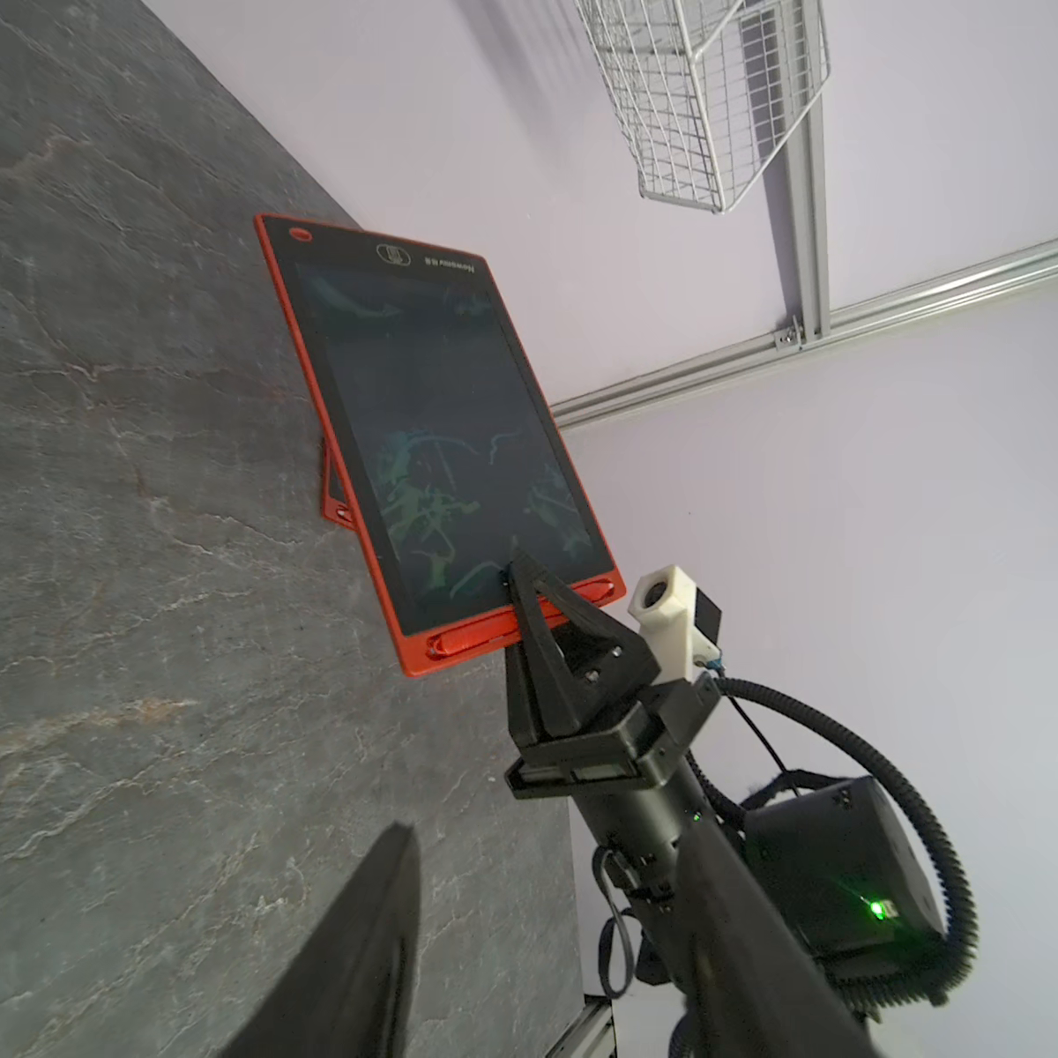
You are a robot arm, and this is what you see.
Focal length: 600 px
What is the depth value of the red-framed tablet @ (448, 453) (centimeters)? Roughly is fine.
29 centimeters.
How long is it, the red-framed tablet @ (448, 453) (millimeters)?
211 millimeters.
